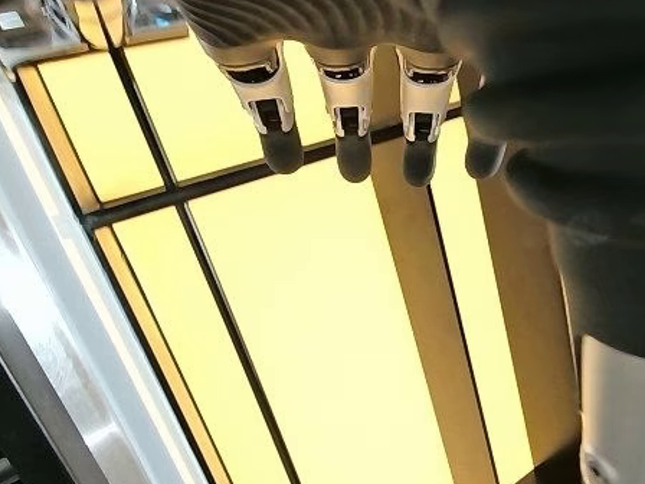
Is the gap between the camera and the spot at pixel (601, 301) smaller than 4 in?
yes
Which is the closer of the two, the spot at pixel (570, 294) or the spot at pixel (287, 33)?
spot at pixel (570, 294)
What depth would a depth sensor at the camera report for the spot at pixel (389, 36) in inches? A rough figure will do.
3
